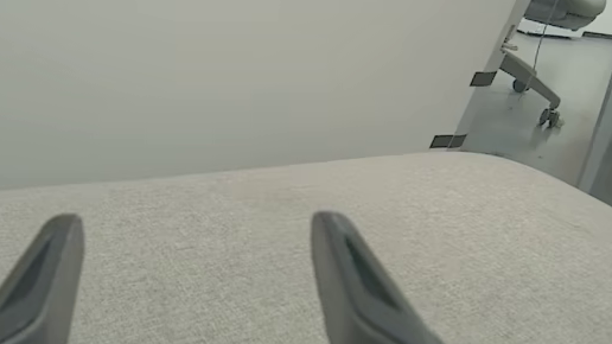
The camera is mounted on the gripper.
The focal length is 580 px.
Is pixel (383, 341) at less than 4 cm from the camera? No
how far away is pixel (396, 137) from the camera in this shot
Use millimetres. Around 811 mm
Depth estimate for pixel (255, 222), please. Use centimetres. Around 36.0 cm
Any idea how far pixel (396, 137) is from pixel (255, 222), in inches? Around 18.9 in
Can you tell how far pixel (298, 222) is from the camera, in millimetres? Around 376 mm
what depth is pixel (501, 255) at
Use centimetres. Around 41.5 cm
